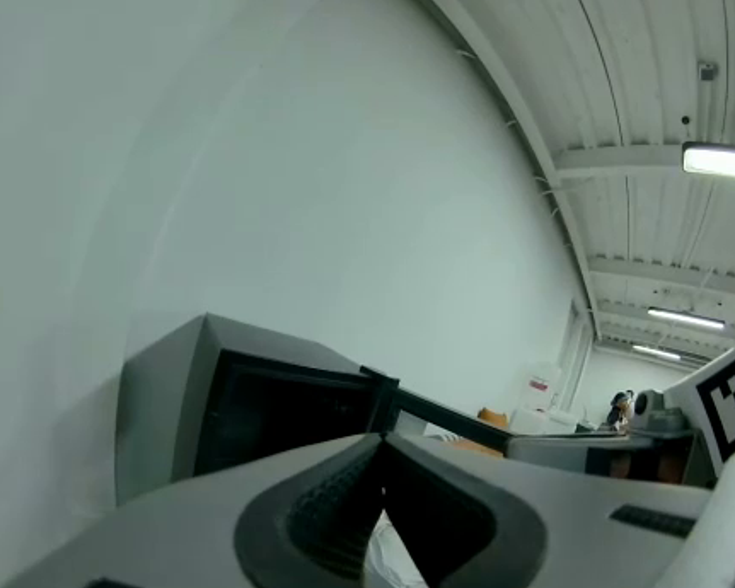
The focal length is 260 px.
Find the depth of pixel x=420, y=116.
1000 millimetres.
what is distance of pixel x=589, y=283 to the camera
2894 millimetres.
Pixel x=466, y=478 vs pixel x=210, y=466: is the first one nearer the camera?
Yes.
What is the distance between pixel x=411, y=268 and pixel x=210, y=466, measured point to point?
948 millimetres.
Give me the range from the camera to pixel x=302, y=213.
771 millimetres.
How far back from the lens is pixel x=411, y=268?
1076 millimetres.
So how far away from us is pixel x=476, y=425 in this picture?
437 millimetres.
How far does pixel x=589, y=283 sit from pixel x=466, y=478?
4142 millimetres.
